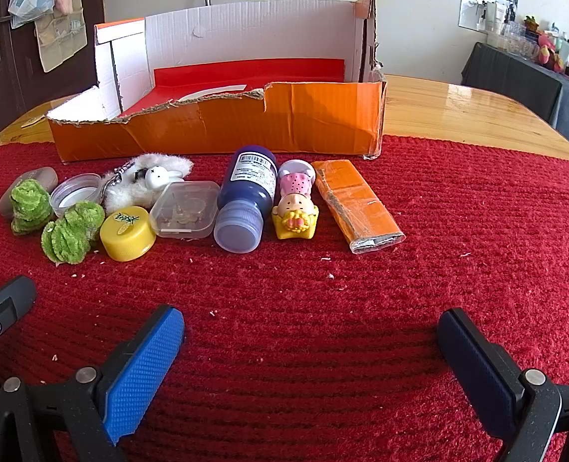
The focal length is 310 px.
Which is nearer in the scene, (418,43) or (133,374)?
(133,374)

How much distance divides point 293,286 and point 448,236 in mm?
87

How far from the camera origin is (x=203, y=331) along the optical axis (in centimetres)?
11.1

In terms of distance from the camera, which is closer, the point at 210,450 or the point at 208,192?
the point at 210,450

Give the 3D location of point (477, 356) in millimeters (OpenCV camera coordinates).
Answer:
(57, 38, 73)

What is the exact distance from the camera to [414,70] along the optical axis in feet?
3.775

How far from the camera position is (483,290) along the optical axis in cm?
11.9

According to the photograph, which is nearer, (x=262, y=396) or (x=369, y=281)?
(x=262, y=396)

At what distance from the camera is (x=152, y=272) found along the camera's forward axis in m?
0.132

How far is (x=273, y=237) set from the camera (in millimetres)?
149

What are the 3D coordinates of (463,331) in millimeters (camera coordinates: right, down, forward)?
(59, 34, 85)

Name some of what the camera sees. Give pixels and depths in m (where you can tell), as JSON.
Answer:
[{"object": "purple bottle", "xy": [244, 199], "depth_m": 0.138}, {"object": "yellow cap", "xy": [128, 234]}, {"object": "box", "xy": [222, 124]}, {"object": "red ribbed knit cloth", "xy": [362, 304], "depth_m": 0.120}, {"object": "honey-yellow wooden worktop", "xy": [461, 109]}]

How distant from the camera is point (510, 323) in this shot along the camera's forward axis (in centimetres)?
10.4

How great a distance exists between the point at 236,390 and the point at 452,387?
7.7 cm

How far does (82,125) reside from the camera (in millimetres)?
195

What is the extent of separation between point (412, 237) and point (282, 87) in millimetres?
116

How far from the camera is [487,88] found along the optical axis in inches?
37.72

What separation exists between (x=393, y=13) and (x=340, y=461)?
1.445 meters
